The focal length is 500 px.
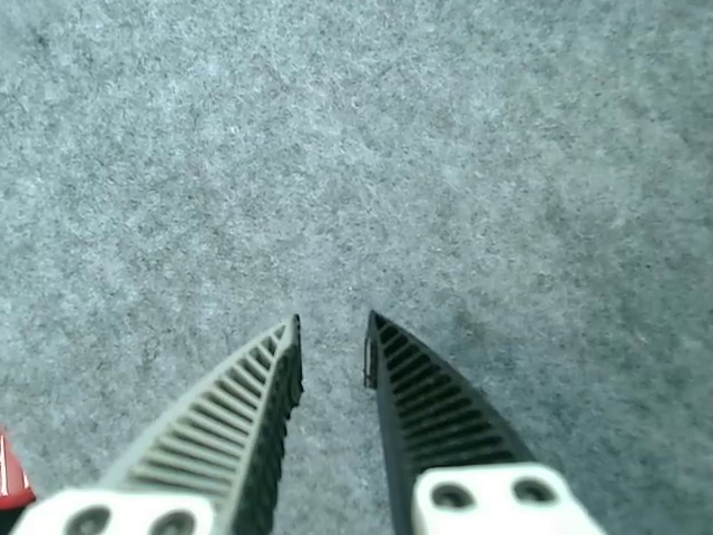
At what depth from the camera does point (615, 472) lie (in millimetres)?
158

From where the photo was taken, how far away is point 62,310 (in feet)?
0.573

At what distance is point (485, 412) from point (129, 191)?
14.3 cm

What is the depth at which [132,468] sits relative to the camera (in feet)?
0.264

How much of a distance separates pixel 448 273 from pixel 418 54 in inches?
2.98

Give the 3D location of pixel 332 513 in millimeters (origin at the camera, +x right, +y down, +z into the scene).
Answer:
(-7, 79, 164)

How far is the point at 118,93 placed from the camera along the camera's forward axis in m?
0.179

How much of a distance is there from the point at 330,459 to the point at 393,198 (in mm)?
89

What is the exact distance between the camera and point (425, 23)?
0.173 metres

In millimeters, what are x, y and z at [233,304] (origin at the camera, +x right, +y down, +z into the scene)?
(-41, 12, 171)

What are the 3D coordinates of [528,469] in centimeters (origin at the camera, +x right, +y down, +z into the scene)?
(2.7, 3.1, 7.8)

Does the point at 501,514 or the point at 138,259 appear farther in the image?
the point at 138,259

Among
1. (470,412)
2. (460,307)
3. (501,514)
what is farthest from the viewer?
(460,307)

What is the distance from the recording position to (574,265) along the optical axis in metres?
0.164

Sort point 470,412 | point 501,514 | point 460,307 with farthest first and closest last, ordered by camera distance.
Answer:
point 460,307 > point 470,412 > point 501,514

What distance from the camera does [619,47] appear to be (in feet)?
0.554

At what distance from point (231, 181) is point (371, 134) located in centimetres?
5.1

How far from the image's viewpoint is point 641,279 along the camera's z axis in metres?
0.162

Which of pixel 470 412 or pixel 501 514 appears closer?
pixel 501 514

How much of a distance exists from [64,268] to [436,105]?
0.140 m

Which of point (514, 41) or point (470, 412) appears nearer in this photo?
point (470, 412)

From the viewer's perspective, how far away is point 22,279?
0.176 m

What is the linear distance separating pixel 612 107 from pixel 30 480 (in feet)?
0.761
